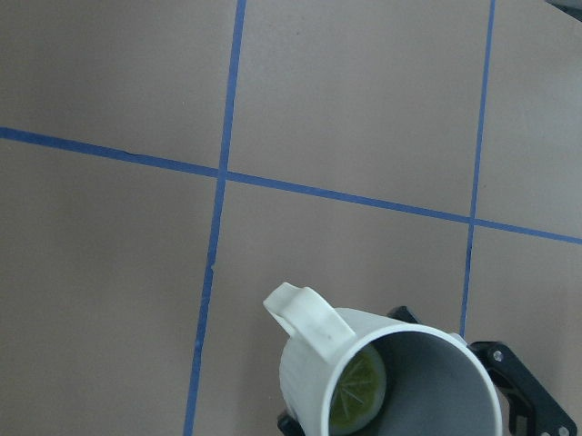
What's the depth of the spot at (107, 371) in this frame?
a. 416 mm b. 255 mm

a

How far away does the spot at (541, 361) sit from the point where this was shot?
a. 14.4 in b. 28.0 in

b

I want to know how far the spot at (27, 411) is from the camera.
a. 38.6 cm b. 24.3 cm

a

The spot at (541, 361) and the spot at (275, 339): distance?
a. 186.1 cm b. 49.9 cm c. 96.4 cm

b

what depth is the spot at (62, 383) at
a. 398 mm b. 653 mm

a

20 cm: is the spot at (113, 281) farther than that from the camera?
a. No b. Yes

b

